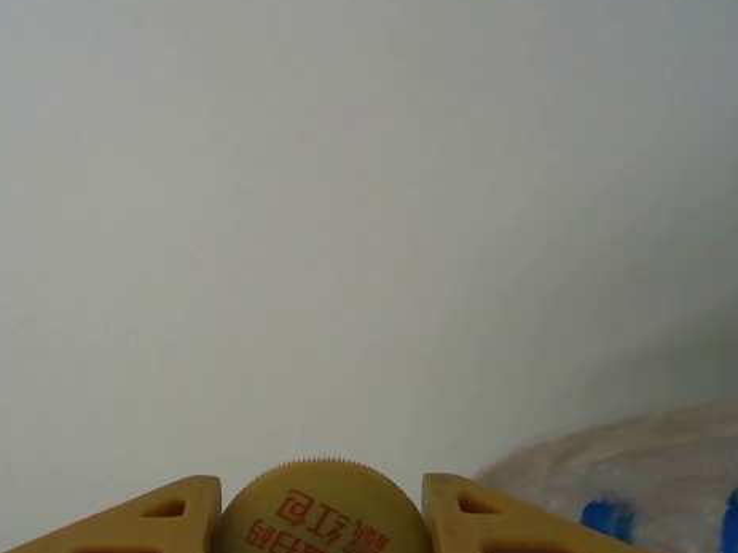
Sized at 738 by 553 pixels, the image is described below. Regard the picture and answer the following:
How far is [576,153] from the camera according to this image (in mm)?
503

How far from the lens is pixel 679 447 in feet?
1.069

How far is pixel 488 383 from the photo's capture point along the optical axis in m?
0.608

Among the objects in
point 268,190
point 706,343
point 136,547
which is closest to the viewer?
point 136,547

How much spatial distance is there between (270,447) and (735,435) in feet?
1.473

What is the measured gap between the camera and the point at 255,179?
513 millimetres

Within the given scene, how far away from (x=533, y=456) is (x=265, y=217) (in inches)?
11.48

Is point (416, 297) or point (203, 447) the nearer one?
point (416, 297)

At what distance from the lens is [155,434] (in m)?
0.644

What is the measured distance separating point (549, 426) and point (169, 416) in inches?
15.06

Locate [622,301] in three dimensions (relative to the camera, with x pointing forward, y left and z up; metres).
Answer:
(0.565, -0.220, -0.022)

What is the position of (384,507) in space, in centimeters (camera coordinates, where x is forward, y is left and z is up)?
(7.6, -0.2, -2.8)

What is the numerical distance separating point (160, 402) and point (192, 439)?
0.181ft

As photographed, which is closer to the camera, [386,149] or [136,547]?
[136,547]

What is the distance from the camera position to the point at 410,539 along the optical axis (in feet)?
0.248

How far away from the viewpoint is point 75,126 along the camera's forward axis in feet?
1.617

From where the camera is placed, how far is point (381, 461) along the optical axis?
657mm

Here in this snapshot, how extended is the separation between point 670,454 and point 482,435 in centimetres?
31.9

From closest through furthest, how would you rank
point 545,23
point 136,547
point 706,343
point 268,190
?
point 136,547 < point 545,23 < point 268,190 < point 706,343

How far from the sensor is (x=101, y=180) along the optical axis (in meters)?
0.514

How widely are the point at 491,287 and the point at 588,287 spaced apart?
0.083 m

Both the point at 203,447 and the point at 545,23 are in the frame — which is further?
the point at 203,447

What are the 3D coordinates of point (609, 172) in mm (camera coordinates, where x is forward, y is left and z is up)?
(511, -189, 82)
